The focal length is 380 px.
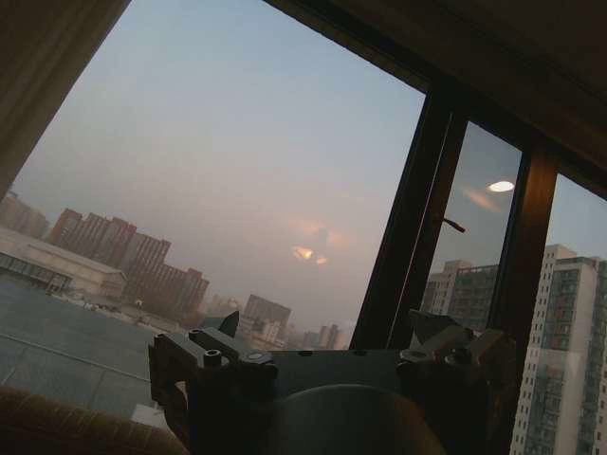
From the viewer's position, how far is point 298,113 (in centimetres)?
93.8

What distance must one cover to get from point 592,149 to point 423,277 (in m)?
0.626

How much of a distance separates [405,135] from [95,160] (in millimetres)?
758

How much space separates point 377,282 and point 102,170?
675mm

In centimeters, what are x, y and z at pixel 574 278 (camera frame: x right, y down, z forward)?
(77.2, 13.0, 107.1)

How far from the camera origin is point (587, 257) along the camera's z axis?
3.587 feet

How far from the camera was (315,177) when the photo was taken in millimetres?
926

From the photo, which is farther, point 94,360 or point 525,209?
point 525,209

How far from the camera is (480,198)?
102.2cm

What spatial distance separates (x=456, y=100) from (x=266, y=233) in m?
0.654

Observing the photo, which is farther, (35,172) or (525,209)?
(525,209)

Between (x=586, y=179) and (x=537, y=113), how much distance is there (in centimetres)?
29.0

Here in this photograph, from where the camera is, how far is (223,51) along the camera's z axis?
0.912m

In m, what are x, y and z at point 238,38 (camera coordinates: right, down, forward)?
(-0.166, -0.484, 0.927)

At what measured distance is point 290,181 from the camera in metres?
0.907

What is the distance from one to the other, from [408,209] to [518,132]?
41.5 centimetres

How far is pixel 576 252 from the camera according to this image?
42.75 inches

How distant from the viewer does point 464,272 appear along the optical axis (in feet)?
3.199

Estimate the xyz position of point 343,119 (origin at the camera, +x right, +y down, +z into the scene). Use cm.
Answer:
(9.9, -29.2, 96.8)

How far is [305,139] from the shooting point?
36.73 inches

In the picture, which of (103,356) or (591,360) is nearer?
(103,356)
